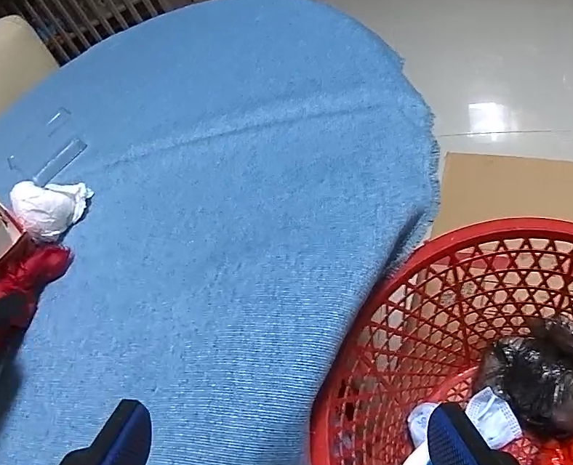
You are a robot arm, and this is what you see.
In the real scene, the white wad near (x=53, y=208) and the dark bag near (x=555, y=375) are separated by 40.1 cm, point to point.
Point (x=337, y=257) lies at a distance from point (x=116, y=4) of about 228.1 cm.
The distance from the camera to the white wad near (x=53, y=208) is 32.6 cm.
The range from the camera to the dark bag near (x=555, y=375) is 26.2 cm.
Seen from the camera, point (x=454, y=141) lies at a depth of 115.4 cm.
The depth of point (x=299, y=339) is 20.4 cm.
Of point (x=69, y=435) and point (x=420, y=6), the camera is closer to point (x=69, y=435).
